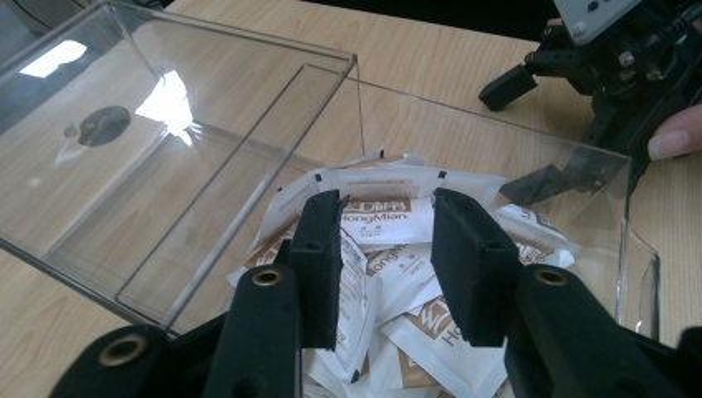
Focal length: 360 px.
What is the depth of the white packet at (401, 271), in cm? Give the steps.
Actual size ≈ 3.3 cm
Edge pixels: (395, 245), (411, 310)
Size in pixels = √((411 - 395)² + (310 - 245)²) = 67 px
Depth = focal length × actual size / size in pixels = 360 × 3.3 / 67 = 17.7 cm
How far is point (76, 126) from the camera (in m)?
0.254
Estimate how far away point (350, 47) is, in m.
0.375
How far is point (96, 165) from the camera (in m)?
0.293
